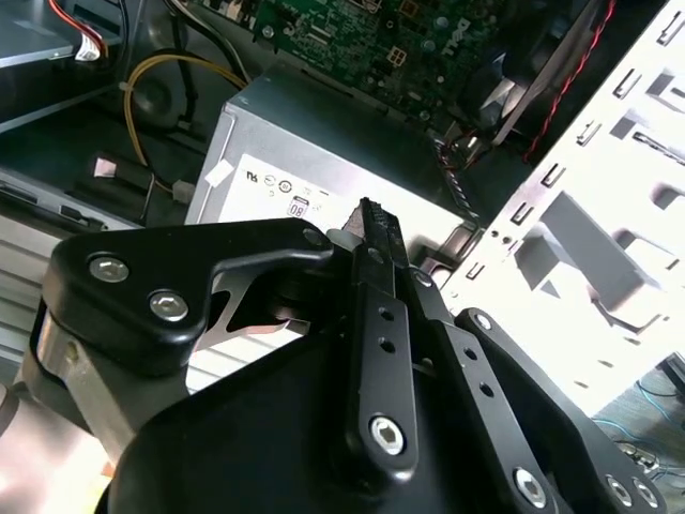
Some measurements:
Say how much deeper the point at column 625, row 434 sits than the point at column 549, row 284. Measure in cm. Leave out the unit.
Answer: 140.9
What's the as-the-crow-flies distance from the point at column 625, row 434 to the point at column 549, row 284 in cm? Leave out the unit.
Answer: 190.0
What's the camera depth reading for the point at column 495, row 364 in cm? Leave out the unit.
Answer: 10.6
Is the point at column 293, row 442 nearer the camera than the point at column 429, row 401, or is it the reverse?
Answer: point at column 293, row 442
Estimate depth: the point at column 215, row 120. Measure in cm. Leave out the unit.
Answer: 34.7
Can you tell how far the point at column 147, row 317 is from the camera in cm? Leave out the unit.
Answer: 7.1
